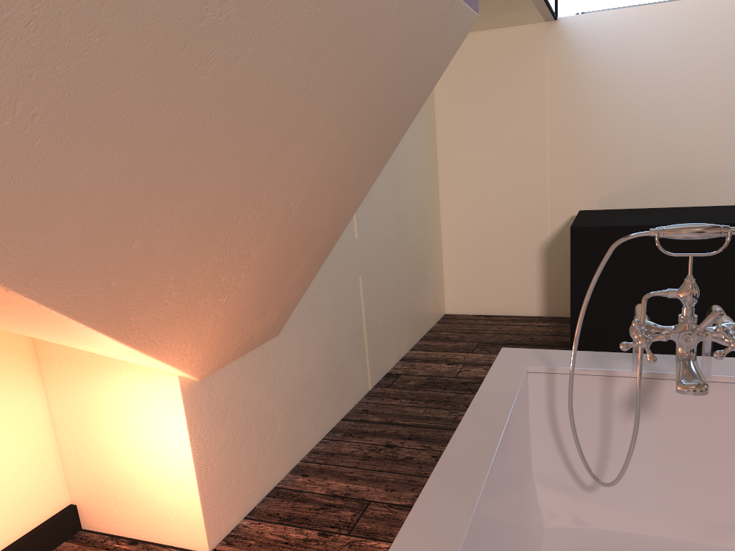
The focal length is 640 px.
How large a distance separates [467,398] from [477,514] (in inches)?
84.3

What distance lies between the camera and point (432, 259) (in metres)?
4.35

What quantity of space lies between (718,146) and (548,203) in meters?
1.03

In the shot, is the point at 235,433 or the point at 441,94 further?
the point at 441,94

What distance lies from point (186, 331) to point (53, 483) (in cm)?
98

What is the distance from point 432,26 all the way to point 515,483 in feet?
3.65

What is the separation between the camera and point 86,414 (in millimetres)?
2029

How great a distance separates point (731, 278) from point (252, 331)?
2.26 meters

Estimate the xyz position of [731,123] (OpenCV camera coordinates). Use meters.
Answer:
(2.15, -1.05, 3.75)

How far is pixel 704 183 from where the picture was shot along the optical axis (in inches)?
153

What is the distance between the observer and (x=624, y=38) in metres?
3.86

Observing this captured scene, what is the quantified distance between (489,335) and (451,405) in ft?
3.85

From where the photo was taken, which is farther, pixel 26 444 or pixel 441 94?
pixel 441 94

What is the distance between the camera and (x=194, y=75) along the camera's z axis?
92 cm

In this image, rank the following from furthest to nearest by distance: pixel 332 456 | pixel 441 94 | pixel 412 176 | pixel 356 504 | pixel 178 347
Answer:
pixel 441 94 → pixel 412 176 → pixel 332 456 → pixel 356 504 → pixel 178 347

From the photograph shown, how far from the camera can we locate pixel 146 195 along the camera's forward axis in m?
1.02

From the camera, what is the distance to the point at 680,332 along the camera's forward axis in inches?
49.3

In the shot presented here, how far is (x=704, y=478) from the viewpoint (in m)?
1.44

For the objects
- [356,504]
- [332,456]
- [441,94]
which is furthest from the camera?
[441,94]

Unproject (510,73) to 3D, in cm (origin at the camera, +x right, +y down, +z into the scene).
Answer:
(93, -148, 413)

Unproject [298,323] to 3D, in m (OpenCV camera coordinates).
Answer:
(-0.27, 0.09, 2.54)

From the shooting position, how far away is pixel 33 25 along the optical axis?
650mm
